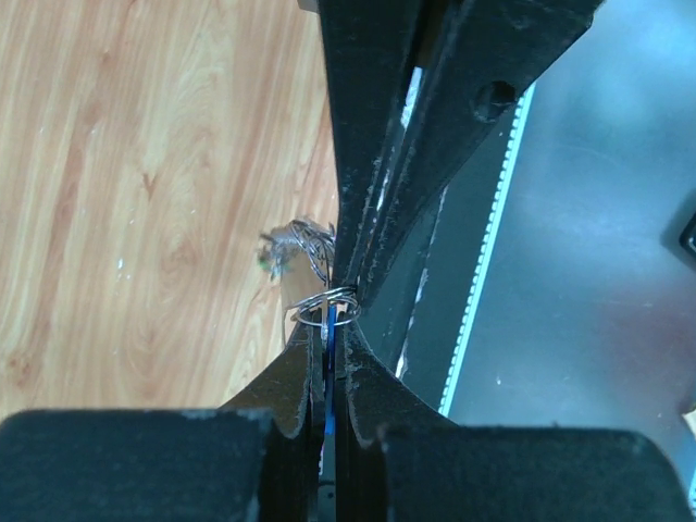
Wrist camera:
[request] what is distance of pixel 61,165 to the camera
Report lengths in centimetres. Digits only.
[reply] 39.3
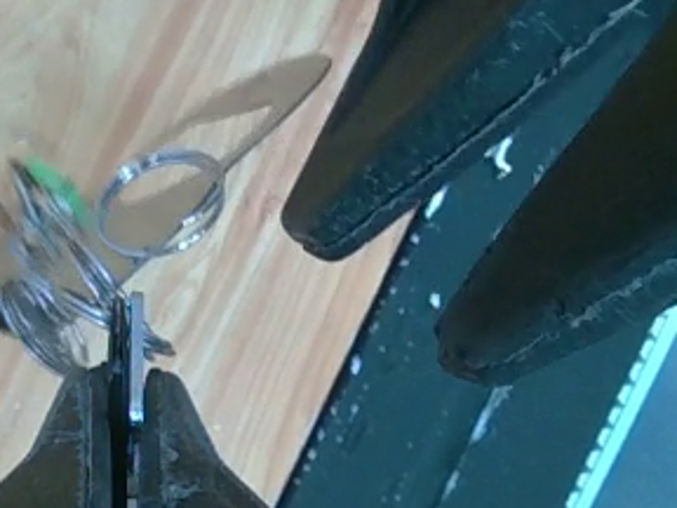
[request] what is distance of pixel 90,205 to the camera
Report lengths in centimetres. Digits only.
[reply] 40.2
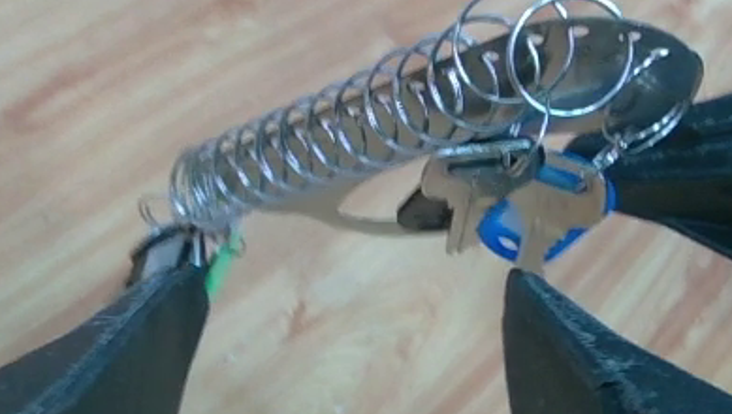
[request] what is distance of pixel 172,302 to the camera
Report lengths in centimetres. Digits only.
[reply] 13.4
